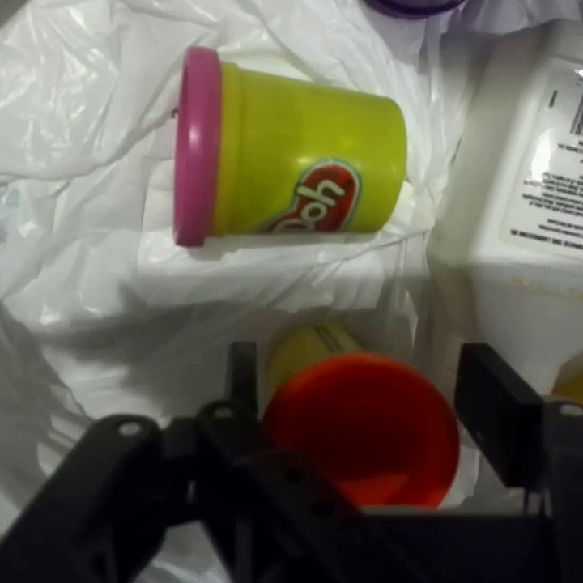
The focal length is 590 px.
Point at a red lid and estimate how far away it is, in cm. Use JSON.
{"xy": [359, 411], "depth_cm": 14.8}
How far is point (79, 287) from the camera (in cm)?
18.7
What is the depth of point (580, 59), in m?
0.144
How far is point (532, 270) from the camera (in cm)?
15.7
